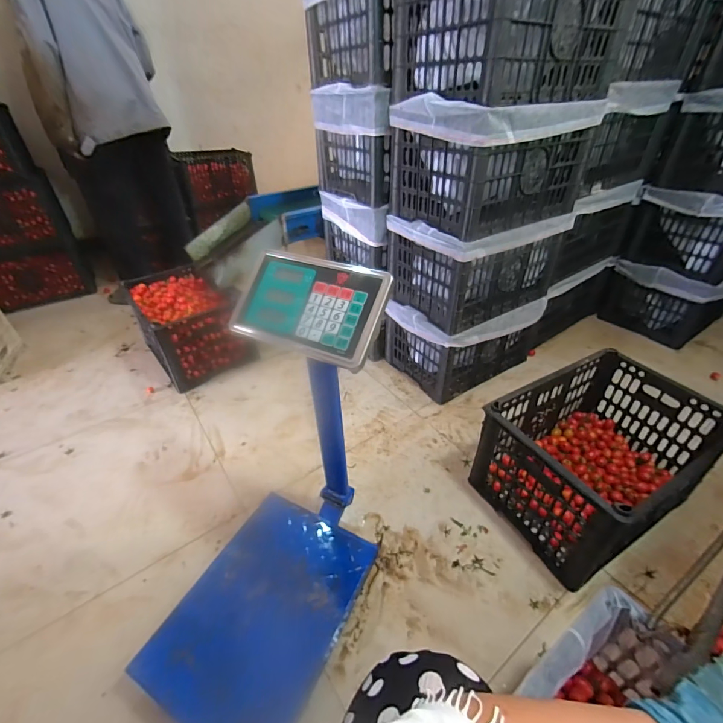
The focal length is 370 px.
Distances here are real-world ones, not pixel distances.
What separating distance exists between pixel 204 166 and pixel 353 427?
2.225 metres

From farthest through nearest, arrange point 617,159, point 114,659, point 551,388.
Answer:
point 617,159 > point 551,388 > point 114,659

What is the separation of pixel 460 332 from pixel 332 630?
30.94 inches

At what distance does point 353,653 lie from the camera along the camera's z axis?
2.332 feet

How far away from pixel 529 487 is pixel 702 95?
1.360 m

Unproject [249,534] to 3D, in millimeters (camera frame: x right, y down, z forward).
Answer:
(-241, 373, 791)

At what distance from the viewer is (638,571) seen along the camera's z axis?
32.07 inches

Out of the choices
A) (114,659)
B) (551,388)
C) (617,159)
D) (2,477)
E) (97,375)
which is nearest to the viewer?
(114,659)

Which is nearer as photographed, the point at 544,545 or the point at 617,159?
the point at 544,545

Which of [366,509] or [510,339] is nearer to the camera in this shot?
[366,509]

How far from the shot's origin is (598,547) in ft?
2.406

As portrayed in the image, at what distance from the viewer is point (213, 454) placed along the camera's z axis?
1.111m

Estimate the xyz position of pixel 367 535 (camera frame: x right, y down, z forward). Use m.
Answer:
(0.016, 0.425, 0.899)

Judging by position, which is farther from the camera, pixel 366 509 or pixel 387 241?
pixel 387 241

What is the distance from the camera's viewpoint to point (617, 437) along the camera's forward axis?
104.5 centimetres

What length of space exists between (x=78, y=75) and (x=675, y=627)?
86.99 inches

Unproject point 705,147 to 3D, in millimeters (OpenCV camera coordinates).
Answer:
(1131, -704, 1207)

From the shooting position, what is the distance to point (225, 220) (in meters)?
1.500

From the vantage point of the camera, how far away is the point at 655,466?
97.2 centimetres

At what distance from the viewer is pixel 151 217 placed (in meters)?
1.889

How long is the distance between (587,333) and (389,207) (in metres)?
1.042

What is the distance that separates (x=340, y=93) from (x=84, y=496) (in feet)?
4.322

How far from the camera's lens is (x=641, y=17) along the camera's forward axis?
2.998ft
